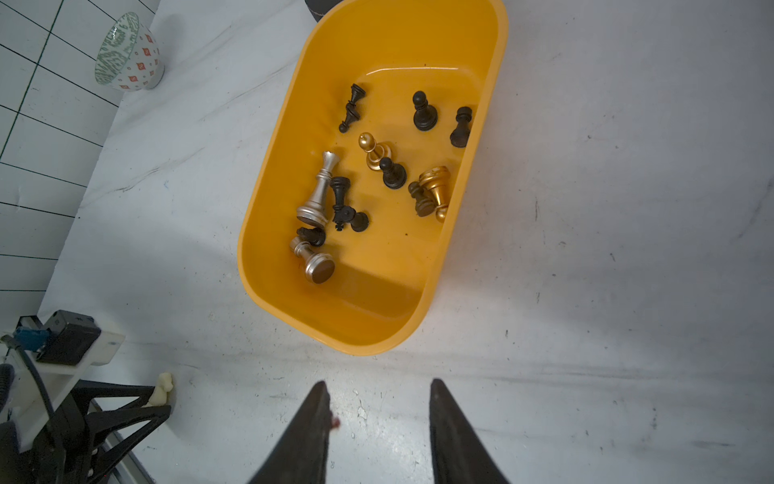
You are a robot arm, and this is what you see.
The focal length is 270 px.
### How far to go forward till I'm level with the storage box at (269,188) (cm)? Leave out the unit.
16.2

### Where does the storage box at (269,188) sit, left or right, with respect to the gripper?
left

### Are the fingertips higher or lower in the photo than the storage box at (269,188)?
lower

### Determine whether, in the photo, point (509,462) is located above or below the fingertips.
below

